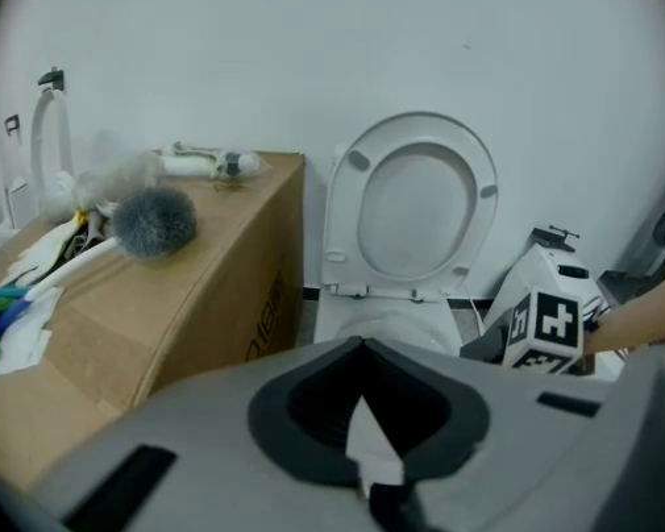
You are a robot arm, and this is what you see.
Say whether the toilet at x=386, y=325 is located less than 36 cm from the camera that shot this.
Answer: No
What's the depth to the surface at x=414, y=91? Reply in plain English.
Answer: 36.0 cm, roughly.
Can you see whether the surface at x=482, y=134 or the surface at x=412, y=137 is farther from the camera? Reply in plain English.
Answer: That would be the surface at x=482, y=134.
Depth estimate for the surface at x=433, y=292, please. Reply in plain English.
Answer: It's 47.6 cm away.
Of the surface at x=206, y=328 and the surface at x=258, y=275, which lies nearer to the camera? Reply in plain English.
Answer: Looks like the surface at x=206, y=328.
What's the depth to the surface at x=290, y=134? Reply in plain English.
Answer: Depth: 47.5 cm.
What's the length of the vector from the surface at x=206, y=328 to the toilet at x=386, y=325? Reply in plain English.
Answer: Best guess: 45.6 cm.
